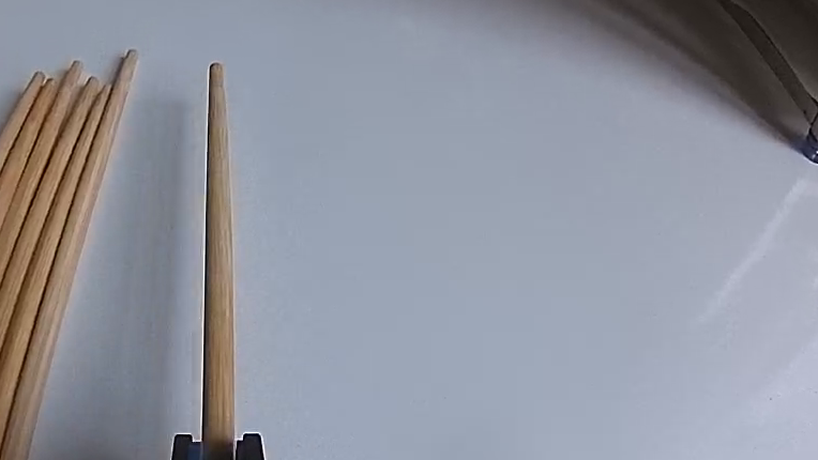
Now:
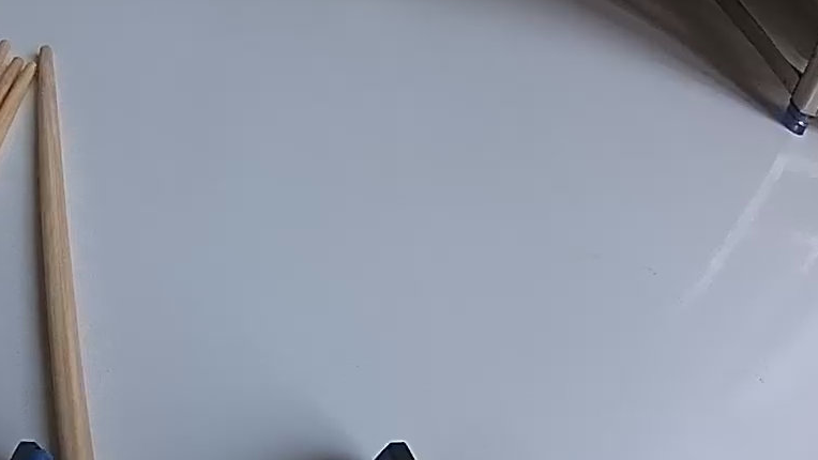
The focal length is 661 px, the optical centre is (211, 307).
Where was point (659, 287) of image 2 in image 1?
[680, 311]
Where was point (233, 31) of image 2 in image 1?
[295, 57]
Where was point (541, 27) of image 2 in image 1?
[578, 56]
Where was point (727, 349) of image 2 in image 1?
[739, 368]
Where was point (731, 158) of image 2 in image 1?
[751, 187]
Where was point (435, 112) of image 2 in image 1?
[483, 143]
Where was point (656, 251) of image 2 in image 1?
[680, 278]
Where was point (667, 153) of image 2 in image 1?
[692, 183]
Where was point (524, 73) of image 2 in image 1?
[563, 104]
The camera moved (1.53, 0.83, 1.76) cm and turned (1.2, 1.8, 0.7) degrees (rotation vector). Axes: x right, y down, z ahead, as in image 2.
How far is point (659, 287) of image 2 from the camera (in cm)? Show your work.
In image 1: (680, 311)
Lens distortion: too large to triangulate
Depth by eye ≈ 14.6 cm
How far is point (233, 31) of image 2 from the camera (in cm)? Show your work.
In image 1: (295, 57)
Lens distortion: too large to triangulate
Depth by eye ≈ 22.1 cm
